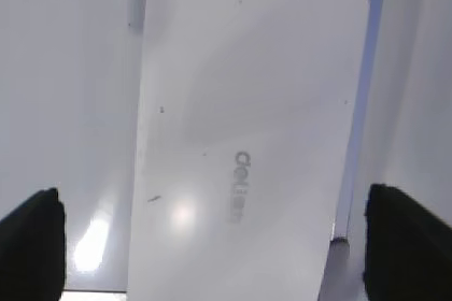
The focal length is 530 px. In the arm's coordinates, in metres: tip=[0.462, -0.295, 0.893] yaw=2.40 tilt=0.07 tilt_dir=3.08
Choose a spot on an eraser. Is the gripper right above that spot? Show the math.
Eraser: at (242, 141)
Spot straight below the gripper: (204, 148)
Offset right in the image ≈ 0.011 m
Offset up in the image ≈ 0.002 m
Image right, in the arm's axes = (cos(yaw), sin(yaw)) = (cos(2.40), sin(2.40)) = (-0.737, 0.675)
Image up, in the arm's axes = (-sin(yaw), cos(yaw)) = (-0.675, -0.737)
Move = offset right * image right + offset up * image up = 0.011 * (-0.737, 0.675) + 0.002 * (-0.675, -0.737) = (-0.009, 0.006) m
Target = tip + move = (0.462, -0.295) + (-0.009, 0.006) = (0.453, -0.289) m
Distance to move = sqrt((-0.009)^2 + 0.006^2) = 0.011 m
Lined up (within 0.02 m)? 0.011 < 0.02, so yes
